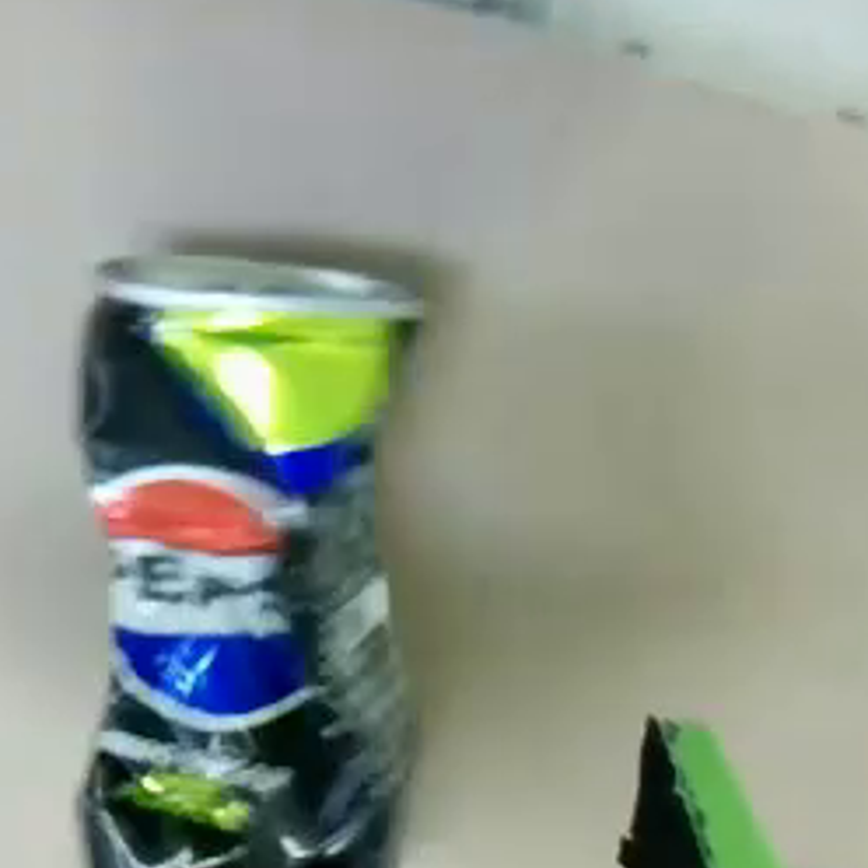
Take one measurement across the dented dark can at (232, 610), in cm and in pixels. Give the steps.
Physical size ~ 4.4 cm
Opposite edges: (109, 608), (392, 613)
Size in the image = sqrt((392 - 109)**2 + (613 - 608)**2) = 283 px
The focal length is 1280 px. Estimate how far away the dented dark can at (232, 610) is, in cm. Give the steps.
Distance from the camera = focal length * physical size / size in the image = 1280 * 4.4 / 283 = 19.9 cm
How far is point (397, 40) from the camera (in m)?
0.205
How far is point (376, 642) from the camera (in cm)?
19.6
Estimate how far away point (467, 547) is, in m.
0.218
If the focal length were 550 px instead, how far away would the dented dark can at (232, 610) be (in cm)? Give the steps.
Distance from the camera = focal length * physical size / size in the image = 550 * 4.4 / 283 = 8.6 cm
